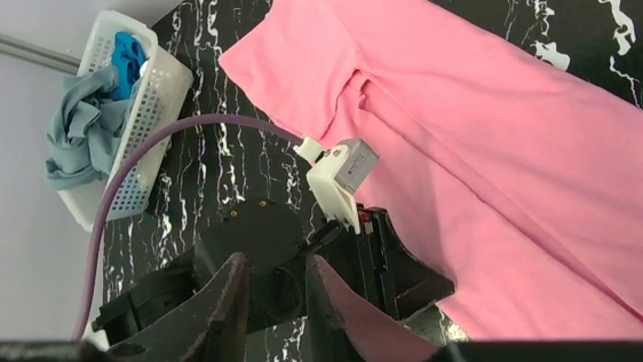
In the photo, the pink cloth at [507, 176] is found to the right of the gripper.
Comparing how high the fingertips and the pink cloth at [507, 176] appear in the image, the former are lower.
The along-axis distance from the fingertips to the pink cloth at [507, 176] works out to 193mm.
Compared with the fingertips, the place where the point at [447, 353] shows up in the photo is lower.
